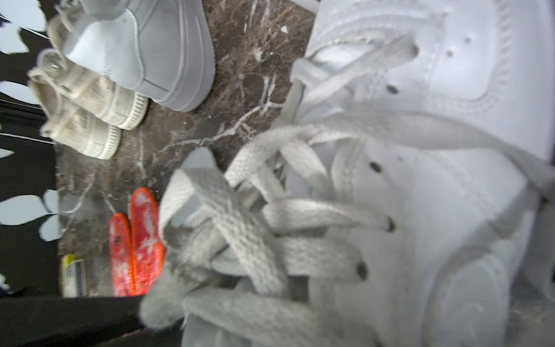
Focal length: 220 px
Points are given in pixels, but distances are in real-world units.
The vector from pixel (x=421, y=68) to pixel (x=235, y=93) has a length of eighteen centimetres.
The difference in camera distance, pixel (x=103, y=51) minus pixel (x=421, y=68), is ten centimetres.
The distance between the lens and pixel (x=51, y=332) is seven centimetres.
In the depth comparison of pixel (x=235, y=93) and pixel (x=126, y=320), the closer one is pixel (x=126, y=320).
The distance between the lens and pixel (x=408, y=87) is seven centimetres.
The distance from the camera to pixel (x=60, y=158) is fifty-nine centimetres.
